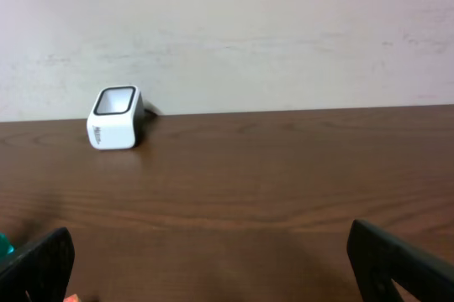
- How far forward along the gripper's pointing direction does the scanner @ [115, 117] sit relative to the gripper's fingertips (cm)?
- 38.6 centimeters along the approach axis.
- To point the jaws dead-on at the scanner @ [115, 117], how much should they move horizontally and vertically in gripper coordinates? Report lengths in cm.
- Move the gripper 15.9 centimeters to the left and 7.6 centimeters down.
